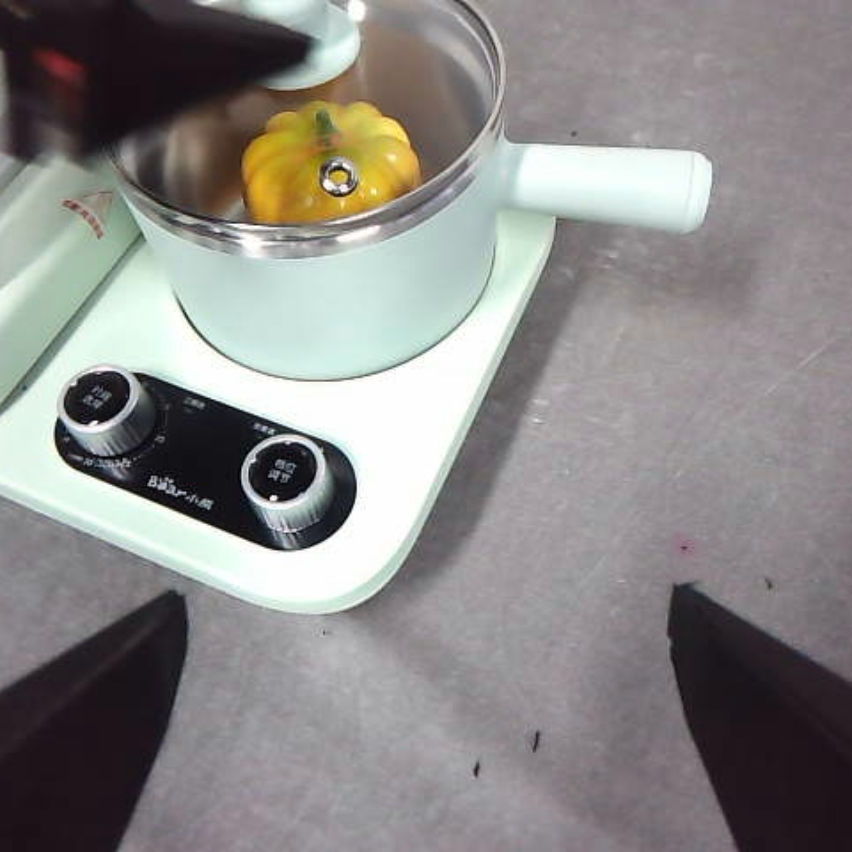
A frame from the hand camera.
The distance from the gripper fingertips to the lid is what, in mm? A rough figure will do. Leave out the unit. 283
